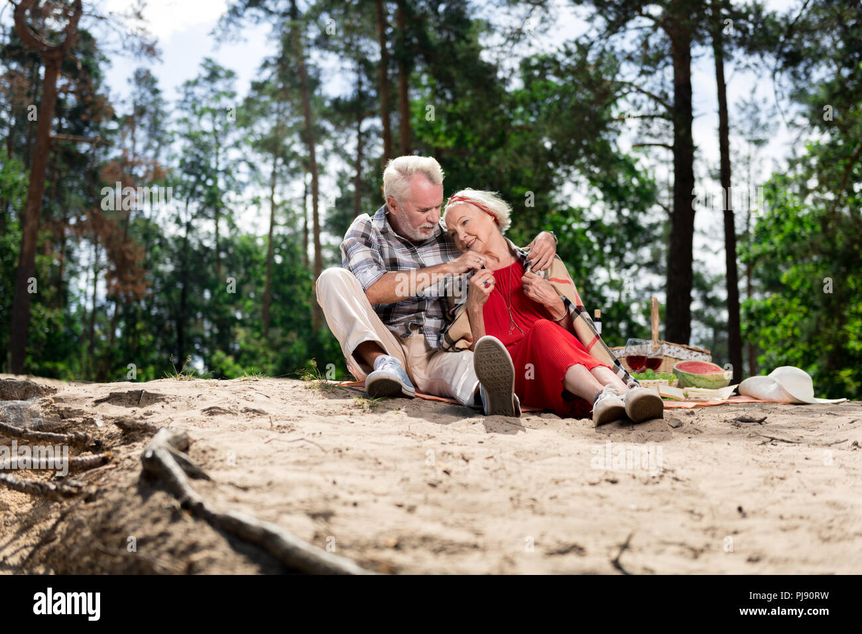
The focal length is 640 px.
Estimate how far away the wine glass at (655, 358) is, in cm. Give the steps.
Endpoints: (659, 341), (650, 369)
Actual size ≈ 25.5 cm
Size in the image = √((659 − 650)² + (369 − 341)²) = 29 px
Distance from the camera = focal length × actual size / size in the image = 640 × 25.5 / 29 = 562.8 cm
